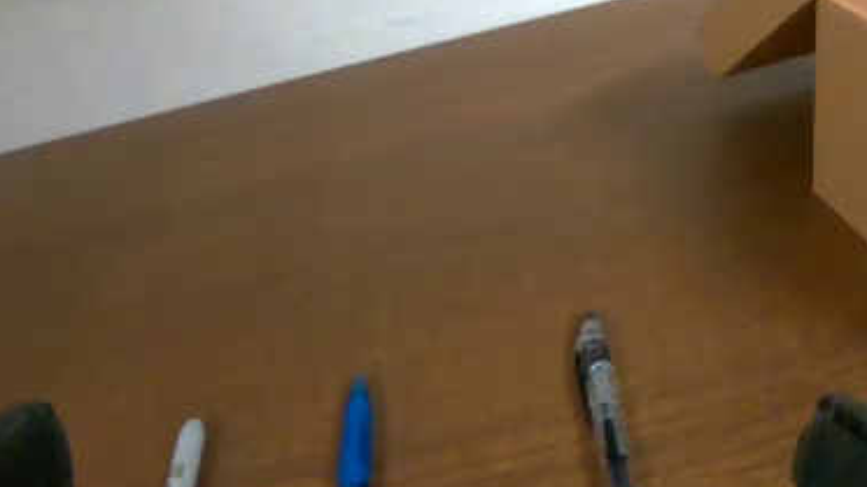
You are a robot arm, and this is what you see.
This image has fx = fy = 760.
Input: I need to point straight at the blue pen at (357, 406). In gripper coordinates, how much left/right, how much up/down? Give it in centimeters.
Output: Left 3.5 cm, down 14.6 cm.
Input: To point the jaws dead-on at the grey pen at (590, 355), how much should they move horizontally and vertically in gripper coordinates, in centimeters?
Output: Right 5.8 cm, down 12.5 cm.
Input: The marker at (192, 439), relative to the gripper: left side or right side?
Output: Left.
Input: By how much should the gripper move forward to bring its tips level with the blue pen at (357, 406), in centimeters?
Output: Around 16.1 cm.
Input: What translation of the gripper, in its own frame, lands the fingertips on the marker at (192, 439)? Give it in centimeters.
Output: Left 10.4 cm, down 16.5 cm, forward 16.1 cm.
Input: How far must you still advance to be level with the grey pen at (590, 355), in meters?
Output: Around 0.167 m.
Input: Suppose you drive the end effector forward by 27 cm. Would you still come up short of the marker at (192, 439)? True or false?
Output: False.
